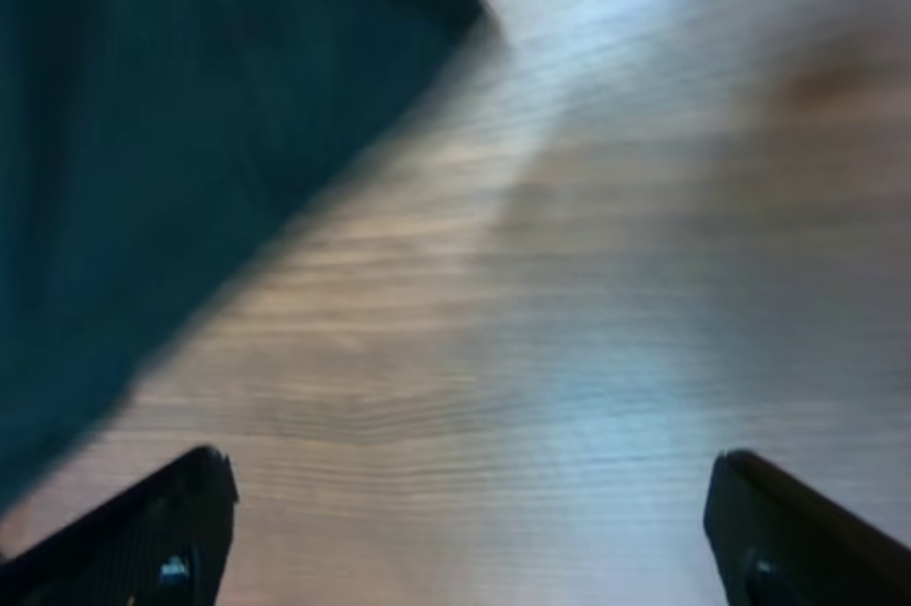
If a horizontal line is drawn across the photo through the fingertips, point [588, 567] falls below it.
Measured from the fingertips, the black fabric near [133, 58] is 6.6 in away.
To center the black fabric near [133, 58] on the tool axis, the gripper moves 4.0 in to the left and 1.7 in up.
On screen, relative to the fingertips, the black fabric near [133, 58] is higher.
